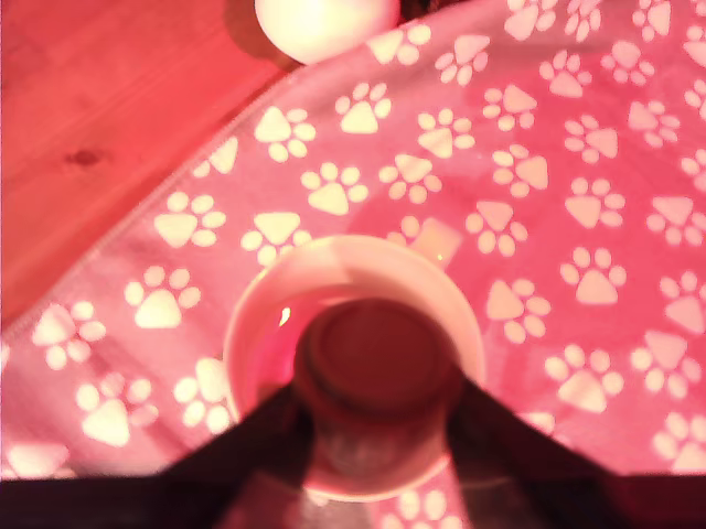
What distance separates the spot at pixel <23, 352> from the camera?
roughly 22 cm

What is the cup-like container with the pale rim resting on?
It is resting on a cloth with a paw-print pattern.

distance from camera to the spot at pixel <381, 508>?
roughly 21 cm

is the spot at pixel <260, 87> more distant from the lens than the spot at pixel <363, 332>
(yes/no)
yes

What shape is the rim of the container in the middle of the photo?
Round

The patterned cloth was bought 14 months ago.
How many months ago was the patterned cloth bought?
The patterned cloth was bought 14 months ago.

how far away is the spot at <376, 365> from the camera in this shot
roughly 10 cm

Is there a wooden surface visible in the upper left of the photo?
Yes, there is.

